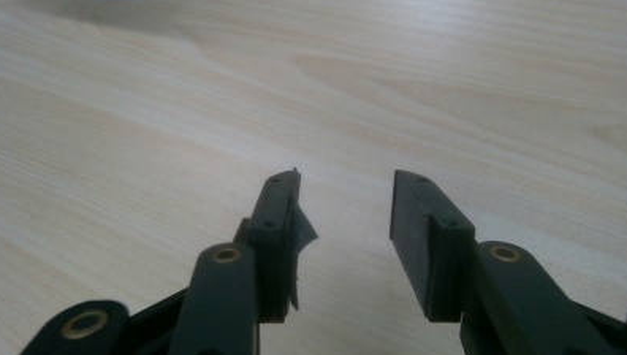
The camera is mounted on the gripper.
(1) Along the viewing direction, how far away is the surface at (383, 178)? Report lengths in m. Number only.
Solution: 0.156
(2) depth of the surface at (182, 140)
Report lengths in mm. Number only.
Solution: 182
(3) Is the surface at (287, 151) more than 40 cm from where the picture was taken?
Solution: no
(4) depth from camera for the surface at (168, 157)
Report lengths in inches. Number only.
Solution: 7.0
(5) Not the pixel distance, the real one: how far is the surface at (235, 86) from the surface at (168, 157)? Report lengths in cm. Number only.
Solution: 5.3
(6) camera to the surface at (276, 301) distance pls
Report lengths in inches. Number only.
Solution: 3.1
